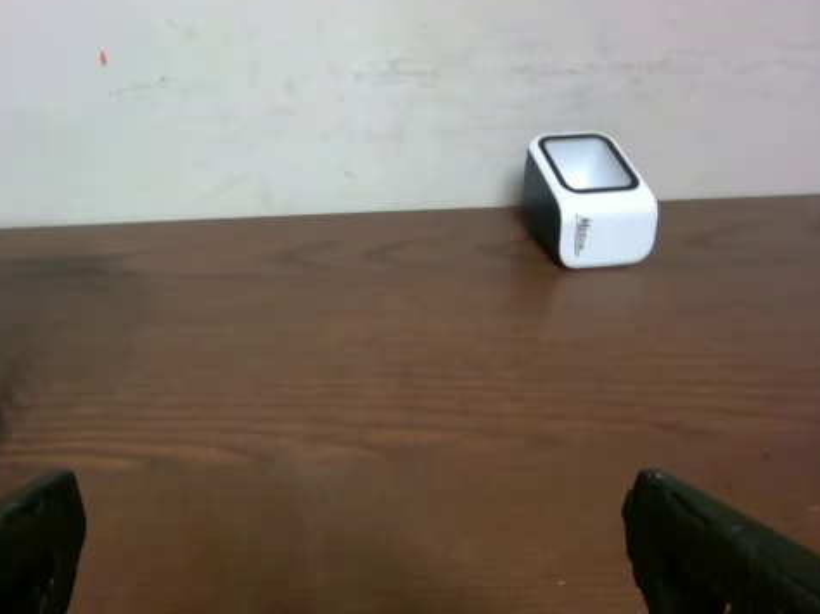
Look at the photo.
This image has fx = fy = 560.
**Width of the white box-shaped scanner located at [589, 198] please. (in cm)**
about 11.8 centimetres

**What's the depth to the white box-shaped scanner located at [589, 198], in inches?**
about 18.7 inches

